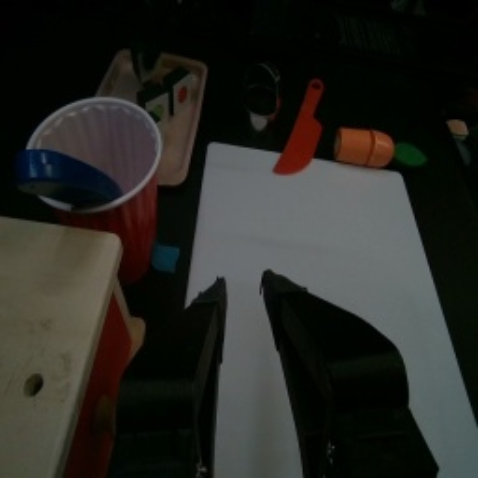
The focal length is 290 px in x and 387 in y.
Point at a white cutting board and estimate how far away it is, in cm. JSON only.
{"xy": [350, 236], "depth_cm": 33.1}
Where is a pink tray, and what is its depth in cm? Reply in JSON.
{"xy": [120, 81], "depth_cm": 42.8}
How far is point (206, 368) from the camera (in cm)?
8.6
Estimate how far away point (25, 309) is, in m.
0.158
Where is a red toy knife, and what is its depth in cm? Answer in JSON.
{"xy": [301, 146], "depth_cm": 39.1}
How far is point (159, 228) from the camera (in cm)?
31.5
